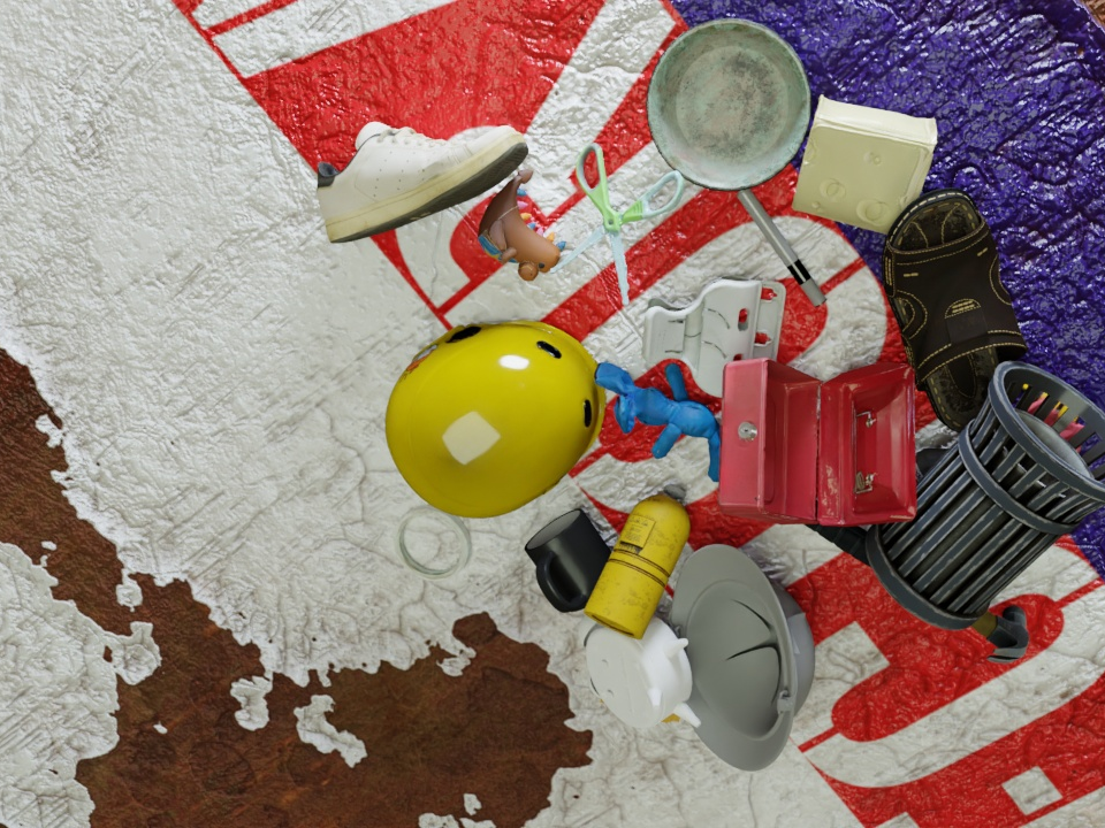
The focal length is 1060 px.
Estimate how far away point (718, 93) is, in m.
0.998
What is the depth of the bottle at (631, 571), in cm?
113.9
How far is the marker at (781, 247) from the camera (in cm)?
106.4
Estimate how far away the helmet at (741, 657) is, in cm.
116.0
